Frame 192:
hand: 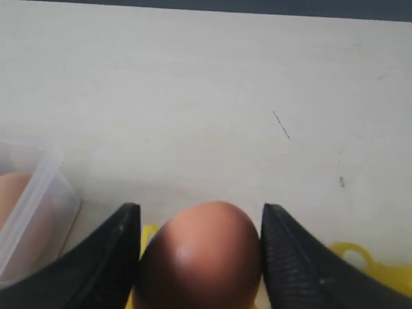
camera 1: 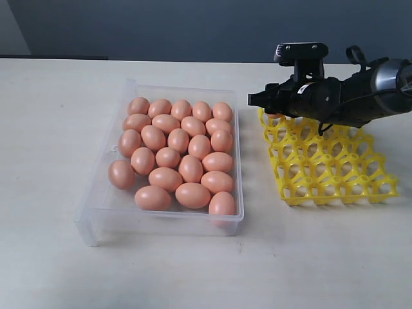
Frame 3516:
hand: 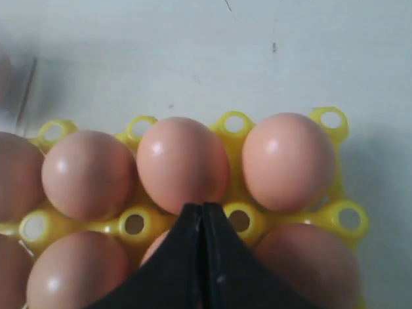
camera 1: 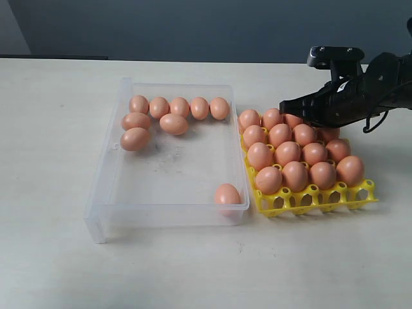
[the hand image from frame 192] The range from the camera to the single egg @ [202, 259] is 3.8 in.
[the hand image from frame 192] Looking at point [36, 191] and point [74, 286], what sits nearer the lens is point [74, 286].
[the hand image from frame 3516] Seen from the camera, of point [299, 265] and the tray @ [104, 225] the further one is the tray @ [104, 225].
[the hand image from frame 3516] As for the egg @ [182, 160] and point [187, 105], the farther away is point [187, 105].
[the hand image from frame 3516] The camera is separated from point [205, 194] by 5.3 in.
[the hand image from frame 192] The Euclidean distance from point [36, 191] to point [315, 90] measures 8.0 in.
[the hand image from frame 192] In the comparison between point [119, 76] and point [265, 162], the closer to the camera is point [265, 162].
